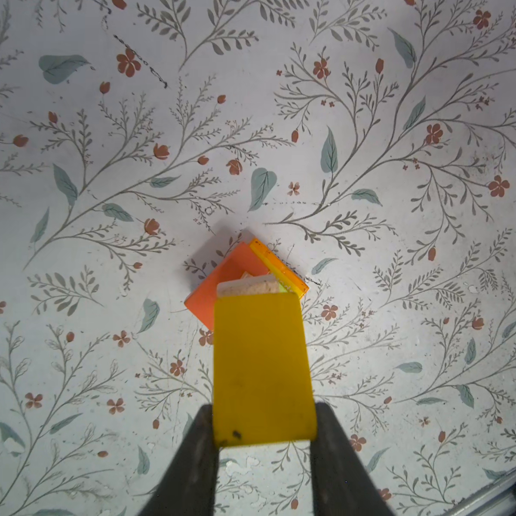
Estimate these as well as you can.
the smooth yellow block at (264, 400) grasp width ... 2.9 cm
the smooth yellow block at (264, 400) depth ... 8.3 cm
